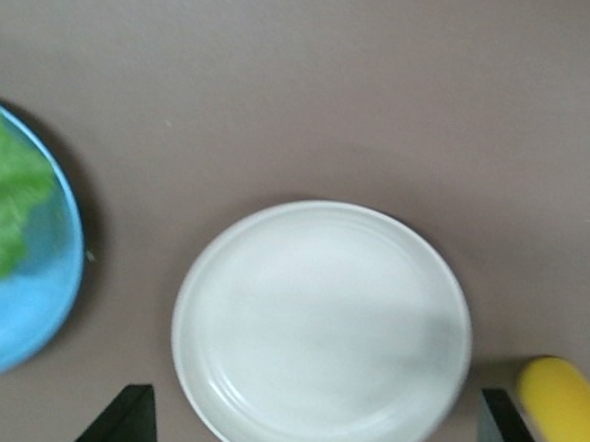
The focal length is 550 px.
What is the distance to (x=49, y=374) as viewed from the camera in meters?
0.42

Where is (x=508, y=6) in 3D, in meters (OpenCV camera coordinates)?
(0.141, -0.142, 0.344)

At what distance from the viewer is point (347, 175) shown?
0.38 m

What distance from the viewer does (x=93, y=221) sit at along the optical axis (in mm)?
395

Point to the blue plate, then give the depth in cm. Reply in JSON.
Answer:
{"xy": [7, 333], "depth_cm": 40.2}

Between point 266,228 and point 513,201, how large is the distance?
0.17m

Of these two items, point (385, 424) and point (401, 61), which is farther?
point (385, 424)

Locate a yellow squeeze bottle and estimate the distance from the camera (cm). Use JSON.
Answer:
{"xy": [589, 418], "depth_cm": 31.5}

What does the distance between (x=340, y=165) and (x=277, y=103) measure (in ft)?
0.19

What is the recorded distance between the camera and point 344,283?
38.7 centimetres

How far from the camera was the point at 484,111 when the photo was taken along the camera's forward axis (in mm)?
359

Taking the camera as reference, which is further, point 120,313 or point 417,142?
point 120,313

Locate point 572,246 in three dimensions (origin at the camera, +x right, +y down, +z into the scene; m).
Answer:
(0.198, 0.019, 0.374)

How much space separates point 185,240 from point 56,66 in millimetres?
142

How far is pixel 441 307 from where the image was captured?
0.38 m

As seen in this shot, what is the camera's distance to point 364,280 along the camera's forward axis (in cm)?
38.5

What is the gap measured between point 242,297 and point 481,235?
17.3cm

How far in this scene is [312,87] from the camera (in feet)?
1.20
